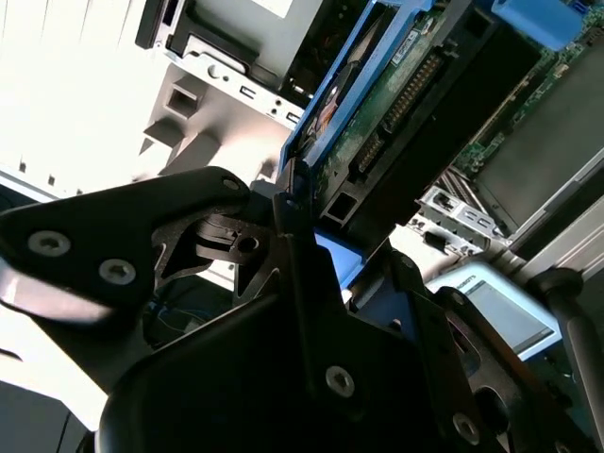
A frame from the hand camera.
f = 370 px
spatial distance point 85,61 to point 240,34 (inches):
10.7
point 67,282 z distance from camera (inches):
2.5
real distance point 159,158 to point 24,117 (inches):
7.5
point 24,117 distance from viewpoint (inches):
18.4
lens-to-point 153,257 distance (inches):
3.0
